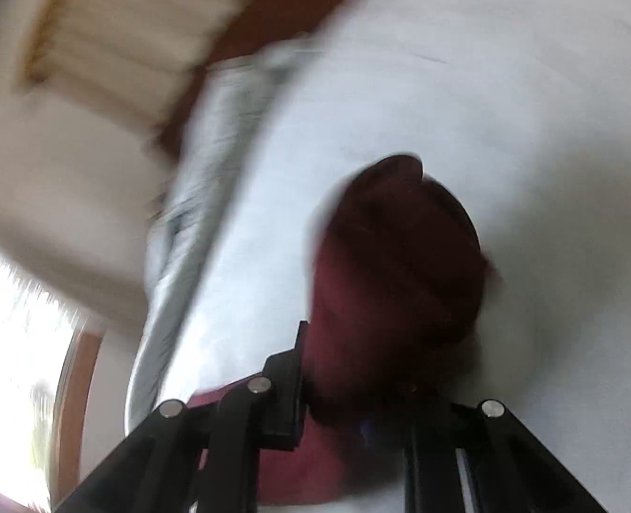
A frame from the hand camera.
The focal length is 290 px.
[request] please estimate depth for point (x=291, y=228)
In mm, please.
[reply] 490 millimeters
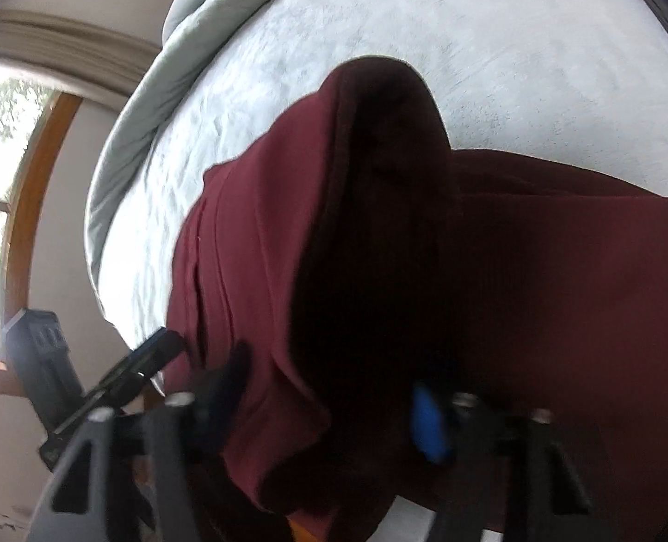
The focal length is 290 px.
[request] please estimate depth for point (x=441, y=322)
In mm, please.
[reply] 109 millimeters
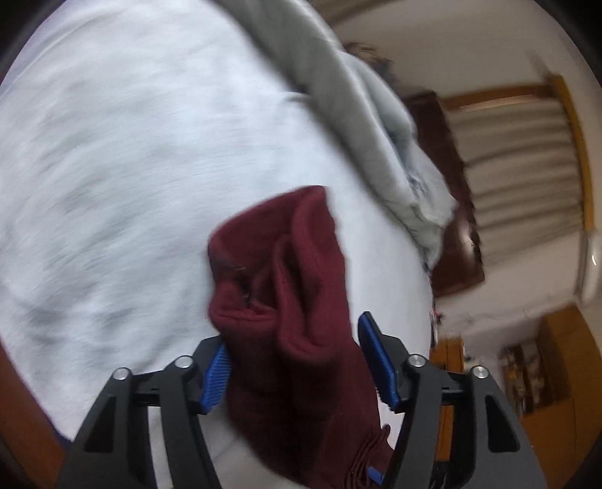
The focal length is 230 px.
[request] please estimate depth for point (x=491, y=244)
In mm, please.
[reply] 1569 millimeters
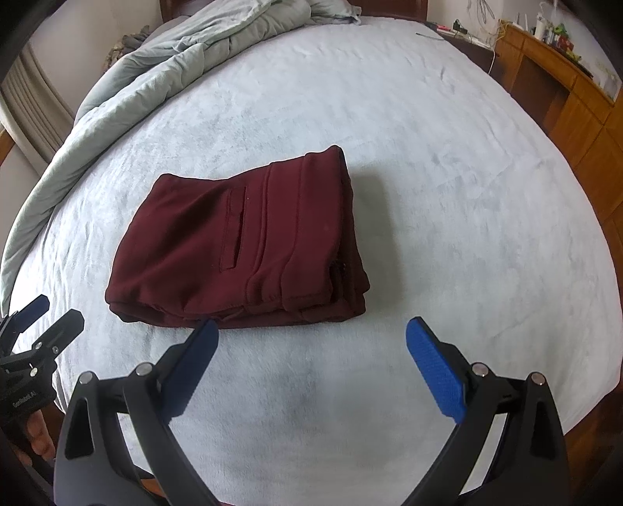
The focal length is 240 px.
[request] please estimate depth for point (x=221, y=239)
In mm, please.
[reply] 247 millimeters
